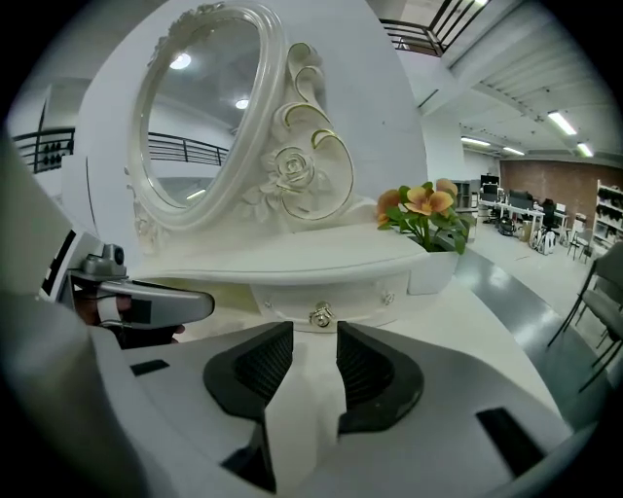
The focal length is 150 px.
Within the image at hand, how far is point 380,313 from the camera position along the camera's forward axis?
0.135 metres

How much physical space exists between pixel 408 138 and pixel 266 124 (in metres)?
0.231

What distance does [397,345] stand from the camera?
0.210ft

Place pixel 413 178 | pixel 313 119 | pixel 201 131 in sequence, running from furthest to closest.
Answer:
pixel 201 131
pixel 413 178
pixel 313 119

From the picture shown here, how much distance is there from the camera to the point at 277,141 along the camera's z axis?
188 mm

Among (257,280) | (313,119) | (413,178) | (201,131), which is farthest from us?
(201,131)

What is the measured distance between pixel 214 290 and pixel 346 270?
0.993 feet

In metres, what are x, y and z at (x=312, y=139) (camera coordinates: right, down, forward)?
(0.000, -0.157, 0.181)

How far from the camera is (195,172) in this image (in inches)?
106.66

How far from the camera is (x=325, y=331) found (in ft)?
0.480

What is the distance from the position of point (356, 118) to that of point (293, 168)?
0.460ft

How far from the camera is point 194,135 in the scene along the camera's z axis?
228.1 cm

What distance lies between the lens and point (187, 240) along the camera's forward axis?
271 mm

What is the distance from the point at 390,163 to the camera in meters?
0.207

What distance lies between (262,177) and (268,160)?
0.094 feet

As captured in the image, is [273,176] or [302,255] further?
[273,176]

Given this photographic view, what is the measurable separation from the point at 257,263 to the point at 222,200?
0.531ft

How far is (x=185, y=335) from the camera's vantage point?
16.5cm

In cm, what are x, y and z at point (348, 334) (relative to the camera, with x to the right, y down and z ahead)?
(2.3, 5.5, 8.7)

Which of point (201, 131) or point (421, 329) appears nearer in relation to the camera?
point (421, 329)

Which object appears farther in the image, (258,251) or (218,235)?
(218,235)

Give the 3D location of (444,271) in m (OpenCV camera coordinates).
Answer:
(0.163, 0.028, 0.146)
